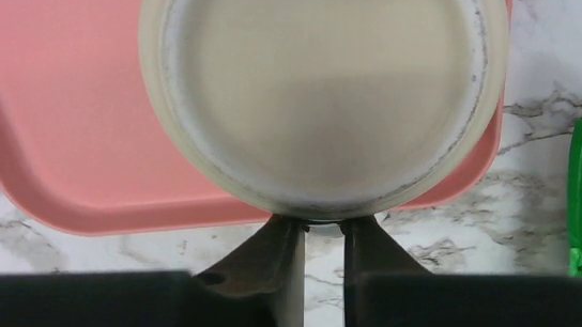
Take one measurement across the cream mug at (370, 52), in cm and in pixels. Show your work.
True size ≈ 9.1 cm
Endpoints: (139, 52), (507, 52)
Size in the image = 507 - 139 = 368 px
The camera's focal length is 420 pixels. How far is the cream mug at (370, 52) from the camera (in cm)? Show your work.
Depth = focal length × true size / size in the image = 420 × 9.1 / 368 = 10.4 cm
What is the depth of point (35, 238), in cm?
21.3
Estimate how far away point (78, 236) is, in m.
0.213
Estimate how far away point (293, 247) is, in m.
0.094
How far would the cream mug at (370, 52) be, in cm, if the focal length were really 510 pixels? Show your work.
Depth = focal length × true size / size in the image = 510 × 9.1 / 368 = 12.6 cm
